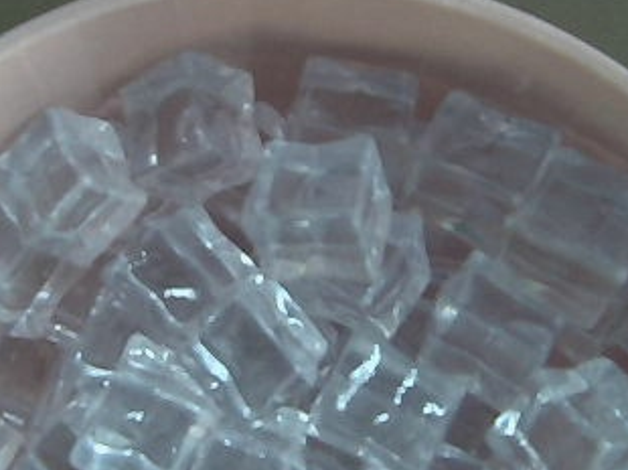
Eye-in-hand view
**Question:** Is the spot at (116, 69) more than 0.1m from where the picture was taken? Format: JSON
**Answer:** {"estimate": true}

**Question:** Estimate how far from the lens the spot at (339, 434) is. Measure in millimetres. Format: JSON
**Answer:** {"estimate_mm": 193}

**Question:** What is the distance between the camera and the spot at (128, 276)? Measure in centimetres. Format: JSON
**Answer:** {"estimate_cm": 19.4}

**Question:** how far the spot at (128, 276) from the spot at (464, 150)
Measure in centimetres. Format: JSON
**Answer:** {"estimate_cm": 7.3}

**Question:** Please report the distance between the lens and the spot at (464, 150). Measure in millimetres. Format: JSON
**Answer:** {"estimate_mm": 182}

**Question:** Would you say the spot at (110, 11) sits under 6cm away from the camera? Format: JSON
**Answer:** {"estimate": false}

